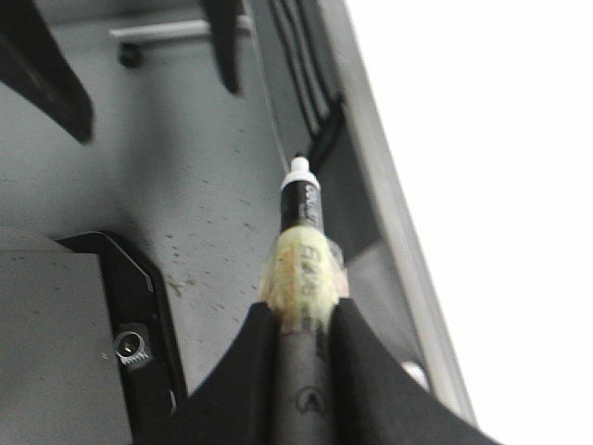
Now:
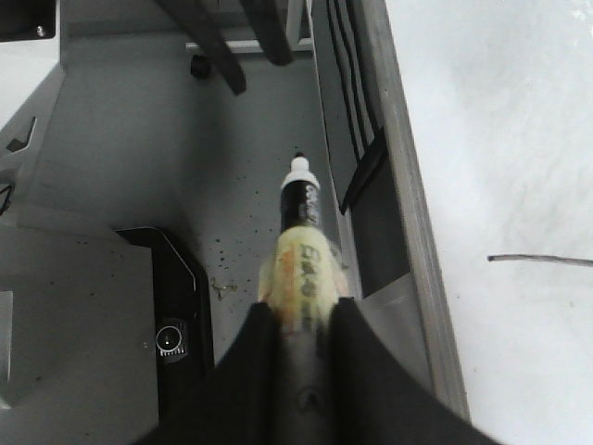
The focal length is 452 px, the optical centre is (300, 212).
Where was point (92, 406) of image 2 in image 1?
[55, 430]
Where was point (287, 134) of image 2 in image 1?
[229, 118]
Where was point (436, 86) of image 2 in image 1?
[393, 44]
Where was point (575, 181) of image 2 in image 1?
[551, 128]
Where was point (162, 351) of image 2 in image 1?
[124, 360]
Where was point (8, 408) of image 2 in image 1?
out of view
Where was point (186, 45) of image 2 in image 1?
[110, 32]
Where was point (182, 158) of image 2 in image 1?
[118, 153]
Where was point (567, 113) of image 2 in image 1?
[535, 58]
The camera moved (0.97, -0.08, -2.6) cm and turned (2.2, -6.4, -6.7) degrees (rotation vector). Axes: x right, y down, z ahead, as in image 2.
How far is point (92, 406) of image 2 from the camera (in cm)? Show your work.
In image 1: (55, 430)
Lens distortion: small
With the camera's turn undone = (55, 430) rotated by (-2.2, 6.4, 6.7) degrees = (90, 413)
Disparity in y = 413 - 406 = 7 px, too small to triangulate
Depth ~ 63.4 cm
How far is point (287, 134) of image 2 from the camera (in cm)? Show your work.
In image 1: (229, 118)
Lens distortion: small
With the camera's turn undone = (229, 118) rotated by (-2.2, 6.4, 6.7) degrees = (290, 132)
Disparity in x = 290 - 287 = 3 px, too small to triangulate
Depth ~ 123.6 cm
